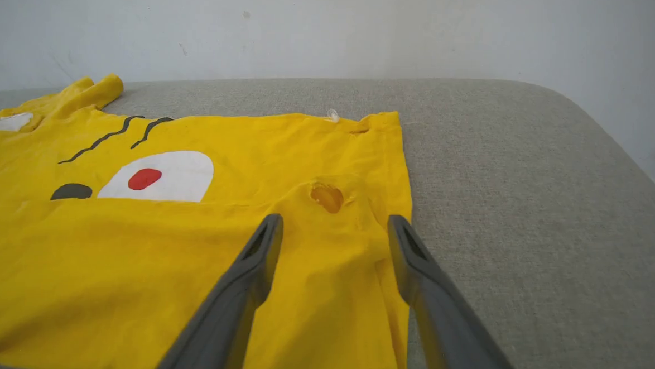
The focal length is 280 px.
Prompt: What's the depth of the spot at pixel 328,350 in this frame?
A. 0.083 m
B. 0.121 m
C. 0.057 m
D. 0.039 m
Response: B

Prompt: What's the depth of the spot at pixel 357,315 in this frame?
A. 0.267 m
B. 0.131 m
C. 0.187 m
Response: B

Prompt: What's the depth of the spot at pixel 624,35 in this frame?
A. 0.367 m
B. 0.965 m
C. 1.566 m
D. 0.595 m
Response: A

